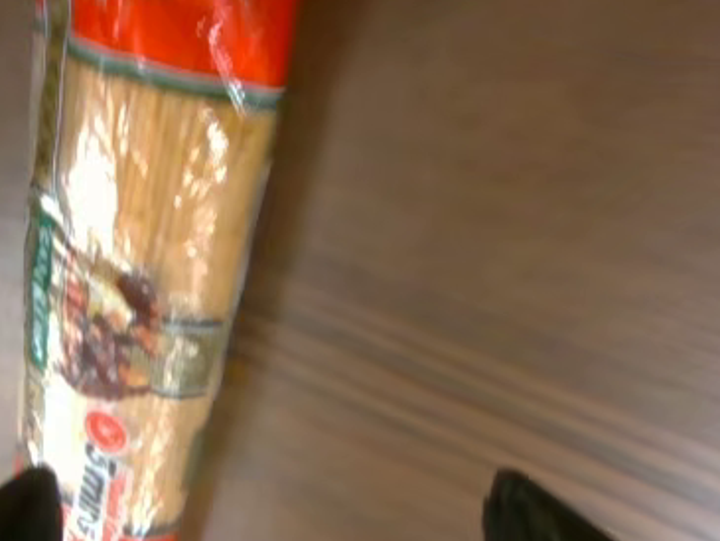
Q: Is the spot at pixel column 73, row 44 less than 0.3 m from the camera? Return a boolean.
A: True
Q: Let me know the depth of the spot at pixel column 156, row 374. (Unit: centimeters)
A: About 20.8 cm
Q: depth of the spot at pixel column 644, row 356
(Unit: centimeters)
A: About 17.9 cm
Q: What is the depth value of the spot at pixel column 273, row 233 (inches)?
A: About 8.3 in
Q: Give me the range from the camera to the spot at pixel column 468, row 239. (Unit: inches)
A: About 7.3 in
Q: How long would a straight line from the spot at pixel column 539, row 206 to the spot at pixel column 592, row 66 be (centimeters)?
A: About 3.6 cm
